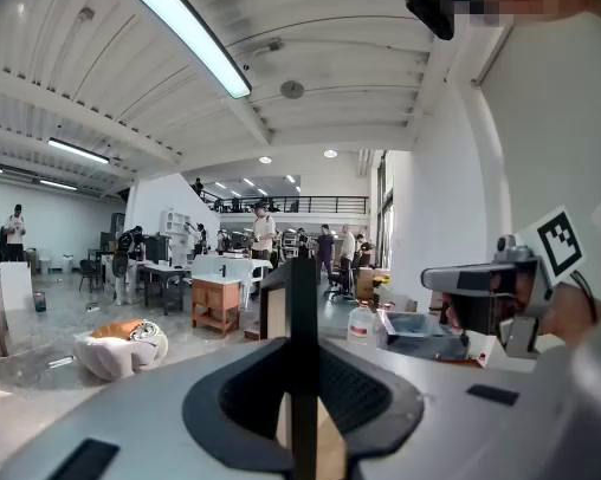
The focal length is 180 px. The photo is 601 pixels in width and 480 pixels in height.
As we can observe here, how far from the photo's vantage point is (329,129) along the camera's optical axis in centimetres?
225.2

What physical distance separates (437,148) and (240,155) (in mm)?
2634

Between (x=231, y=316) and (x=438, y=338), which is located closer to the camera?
(x=438, y=338)

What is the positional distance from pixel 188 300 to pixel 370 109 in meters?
4.40

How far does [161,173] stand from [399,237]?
4.92m

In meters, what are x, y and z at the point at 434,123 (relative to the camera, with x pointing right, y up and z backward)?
(1.330, 1.185, -1.382)

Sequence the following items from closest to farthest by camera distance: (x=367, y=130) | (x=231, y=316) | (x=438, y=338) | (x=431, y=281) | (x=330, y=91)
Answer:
(x=431, y=281), (x=438, y=338), (x=330, y=91), (x=367, y=130), (x=231, y=316)

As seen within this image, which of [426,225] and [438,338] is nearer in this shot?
[438,338]

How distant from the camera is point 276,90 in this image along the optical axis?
5.457ft

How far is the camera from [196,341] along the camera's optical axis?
1.92 meters

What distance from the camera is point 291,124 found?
7.456 feet

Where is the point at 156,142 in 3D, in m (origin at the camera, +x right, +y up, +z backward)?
(-2.502, 1.755, -2.450)

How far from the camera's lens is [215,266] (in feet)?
8.87

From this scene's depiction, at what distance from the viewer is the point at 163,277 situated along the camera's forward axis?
2.59m

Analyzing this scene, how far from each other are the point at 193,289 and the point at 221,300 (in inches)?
20.96

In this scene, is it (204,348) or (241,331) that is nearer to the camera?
(204,348)

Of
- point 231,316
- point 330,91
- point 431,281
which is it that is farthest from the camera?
point 231,316

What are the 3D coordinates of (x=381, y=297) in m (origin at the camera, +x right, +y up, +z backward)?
(1.379, -0.964, -2.795)

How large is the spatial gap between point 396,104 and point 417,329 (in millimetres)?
2351

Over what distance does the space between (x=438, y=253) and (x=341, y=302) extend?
8.125ft

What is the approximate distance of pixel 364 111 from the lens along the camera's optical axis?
1.90 m

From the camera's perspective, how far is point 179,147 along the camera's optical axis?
107.37 inches

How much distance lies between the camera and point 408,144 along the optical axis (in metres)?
2.03
